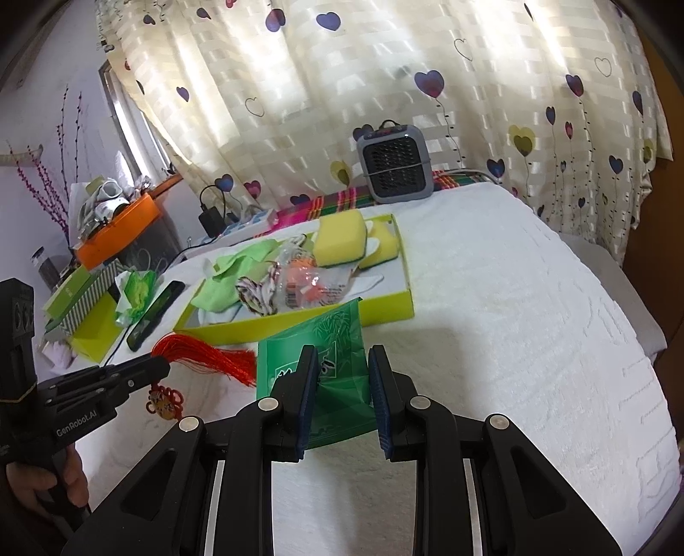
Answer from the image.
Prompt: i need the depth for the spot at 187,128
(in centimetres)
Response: 44.8 centimetres

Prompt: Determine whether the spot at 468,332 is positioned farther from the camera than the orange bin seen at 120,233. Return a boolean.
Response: False

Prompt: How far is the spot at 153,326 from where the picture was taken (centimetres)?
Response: 37.7 centimetres

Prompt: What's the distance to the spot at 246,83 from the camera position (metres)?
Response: 0.410 metres

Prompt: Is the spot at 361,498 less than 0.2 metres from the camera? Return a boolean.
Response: True

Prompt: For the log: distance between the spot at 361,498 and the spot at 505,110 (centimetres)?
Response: 68.9 centimetres

